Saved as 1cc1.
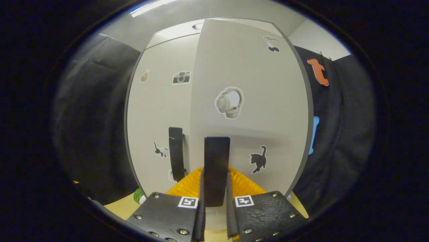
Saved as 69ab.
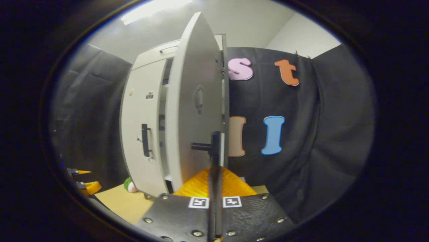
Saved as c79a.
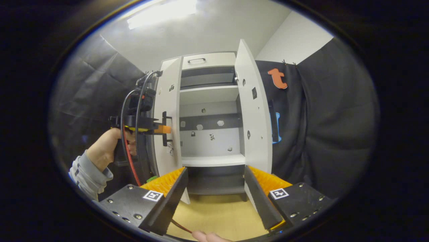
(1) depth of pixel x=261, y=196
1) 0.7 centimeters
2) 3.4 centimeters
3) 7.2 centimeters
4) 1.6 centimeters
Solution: 3
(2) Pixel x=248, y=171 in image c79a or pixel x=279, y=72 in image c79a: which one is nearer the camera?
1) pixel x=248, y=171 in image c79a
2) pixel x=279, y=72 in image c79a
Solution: 1
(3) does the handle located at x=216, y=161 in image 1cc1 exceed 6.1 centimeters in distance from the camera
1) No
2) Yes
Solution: 2
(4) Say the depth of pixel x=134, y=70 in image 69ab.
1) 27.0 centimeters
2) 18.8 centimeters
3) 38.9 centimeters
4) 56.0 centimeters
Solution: 3
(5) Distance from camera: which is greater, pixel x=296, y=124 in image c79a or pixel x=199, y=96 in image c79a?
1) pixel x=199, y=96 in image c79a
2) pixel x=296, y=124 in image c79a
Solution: 2
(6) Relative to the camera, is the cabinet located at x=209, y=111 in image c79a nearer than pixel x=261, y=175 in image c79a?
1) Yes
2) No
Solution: 2
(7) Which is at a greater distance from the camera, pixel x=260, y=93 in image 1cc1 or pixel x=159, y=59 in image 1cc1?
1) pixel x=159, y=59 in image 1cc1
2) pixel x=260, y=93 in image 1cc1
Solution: 1
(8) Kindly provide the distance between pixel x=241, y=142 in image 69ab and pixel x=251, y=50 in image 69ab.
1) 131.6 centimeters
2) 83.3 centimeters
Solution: 2
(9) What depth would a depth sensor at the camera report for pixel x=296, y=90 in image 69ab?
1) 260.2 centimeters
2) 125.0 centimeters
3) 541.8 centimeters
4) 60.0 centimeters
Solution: 4
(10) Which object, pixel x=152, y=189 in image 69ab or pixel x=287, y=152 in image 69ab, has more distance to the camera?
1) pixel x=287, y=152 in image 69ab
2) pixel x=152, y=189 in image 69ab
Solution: 1
